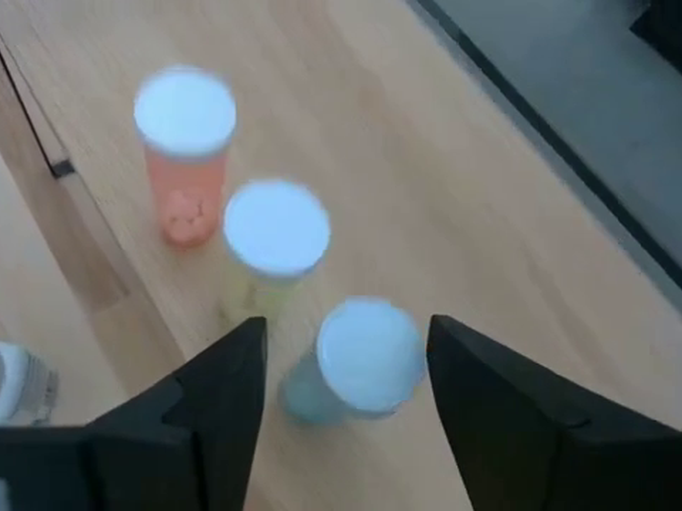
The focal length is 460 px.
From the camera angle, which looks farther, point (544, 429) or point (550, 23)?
point (550, 23)

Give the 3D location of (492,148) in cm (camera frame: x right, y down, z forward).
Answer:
(7.3, -5.2, 22.8)

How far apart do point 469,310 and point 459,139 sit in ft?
0.282

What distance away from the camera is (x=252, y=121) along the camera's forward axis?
200mm

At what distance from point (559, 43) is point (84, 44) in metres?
2.123

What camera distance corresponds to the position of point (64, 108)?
0.178 meters

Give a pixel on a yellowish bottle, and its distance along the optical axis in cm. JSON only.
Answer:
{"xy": [270, 244], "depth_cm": 11.1}

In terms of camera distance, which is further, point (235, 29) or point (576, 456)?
point (235, 29)

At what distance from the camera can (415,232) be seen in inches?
7.79

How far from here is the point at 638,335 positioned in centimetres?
20.5

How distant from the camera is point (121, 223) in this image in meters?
0.166

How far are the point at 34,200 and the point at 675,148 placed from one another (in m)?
2.117

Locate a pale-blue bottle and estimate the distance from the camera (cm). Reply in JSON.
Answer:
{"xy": [364, 359], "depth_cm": 10.0}

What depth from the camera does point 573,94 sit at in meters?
1.791

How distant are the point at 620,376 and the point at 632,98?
2.074m

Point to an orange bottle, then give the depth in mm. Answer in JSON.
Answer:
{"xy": [183, 161], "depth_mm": 120}

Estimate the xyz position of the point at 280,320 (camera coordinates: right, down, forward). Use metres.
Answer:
(-0.022, 0.024, 0.166)

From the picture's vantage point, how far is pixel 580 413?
0.212 ft

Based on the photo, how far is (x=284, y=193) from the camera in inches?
4.64

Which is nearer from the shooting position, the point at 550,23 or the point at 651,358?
the point at 651,358
